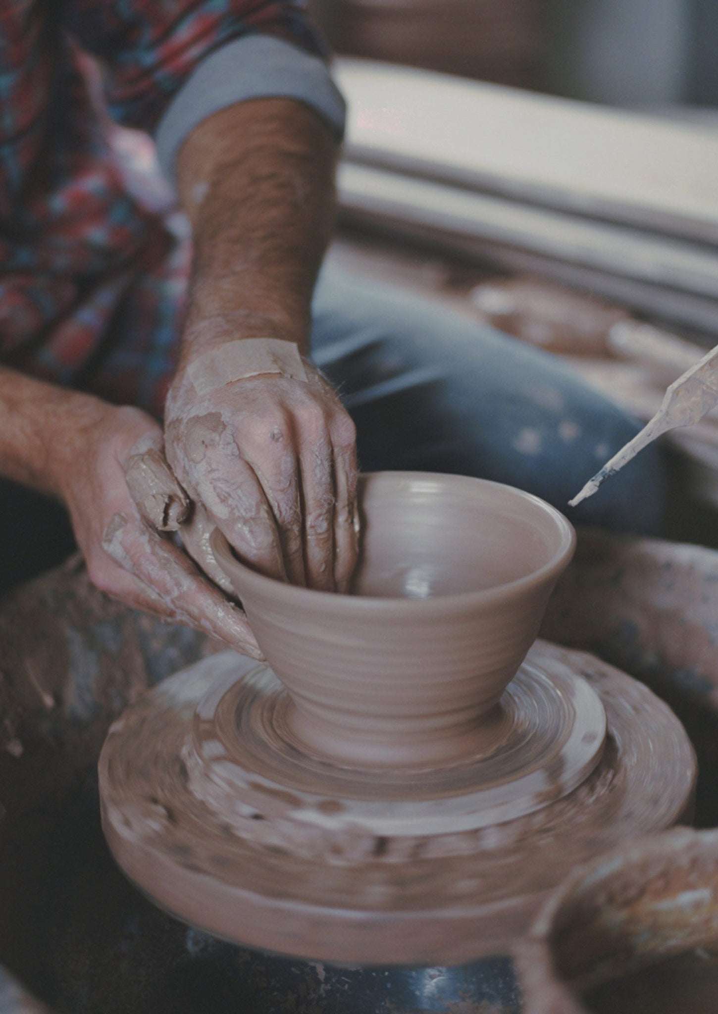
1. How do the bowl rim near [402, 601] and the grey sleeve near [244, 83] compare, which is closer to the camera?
the bowl rim
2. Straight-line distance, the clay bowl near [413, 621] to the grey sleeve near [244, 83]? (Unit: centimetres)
about 49.4 centimetres
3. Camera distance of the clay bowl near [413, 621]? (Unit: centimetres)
about 70.9 centimetres
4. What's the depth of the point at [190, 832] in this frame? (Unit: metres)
about 0.731 metres
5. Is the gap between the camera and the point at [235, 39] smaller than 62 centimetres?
nope
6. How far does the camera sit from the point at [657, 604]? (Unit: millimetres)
about 941 millimetres
